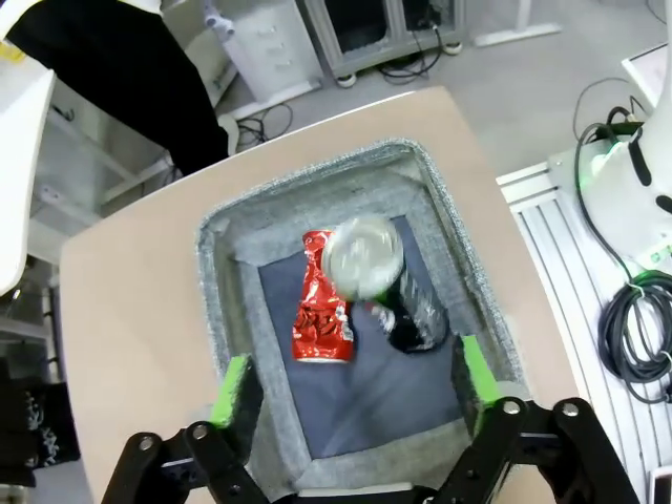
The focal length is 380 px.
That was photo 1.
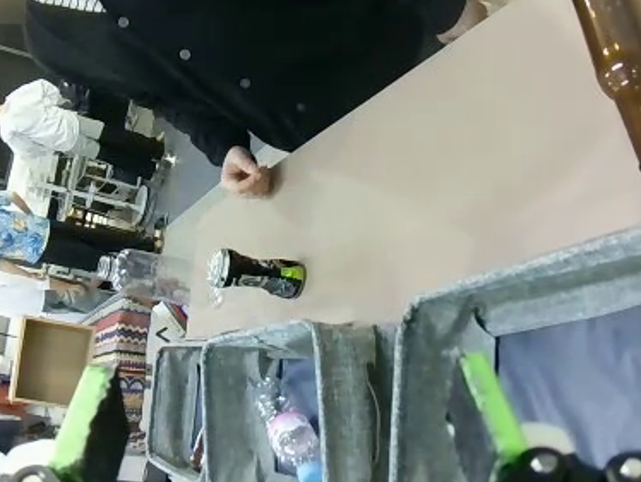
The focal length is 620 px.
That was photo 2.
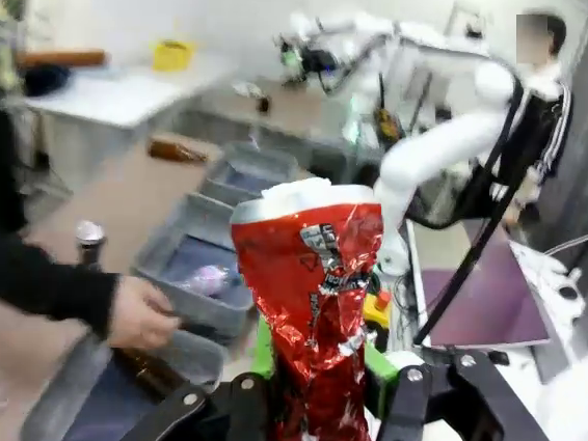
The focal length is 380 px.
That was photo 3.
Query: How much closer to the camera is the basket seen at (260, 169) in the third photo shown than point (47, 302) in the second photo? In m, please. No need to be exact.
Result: 3.16
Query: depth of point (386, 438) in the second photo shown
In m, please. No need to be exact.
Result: 0.61
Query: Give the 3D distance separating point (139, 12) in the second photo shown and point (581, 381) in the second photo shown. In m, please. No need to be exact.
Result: 0.72
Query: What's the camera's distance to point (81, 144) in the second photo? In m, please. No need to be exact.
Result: 4.05
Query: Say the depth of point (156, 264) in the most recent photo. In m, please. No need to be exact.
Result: 0.69
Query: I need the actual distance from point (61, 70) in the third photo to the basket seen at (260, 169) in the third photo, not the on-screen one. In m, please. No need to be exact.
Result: 1.04
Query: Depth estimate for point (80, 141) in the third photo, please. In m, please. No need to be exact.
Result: 2.00
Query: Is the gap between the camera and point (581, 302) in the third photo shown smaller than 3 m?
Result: Yep
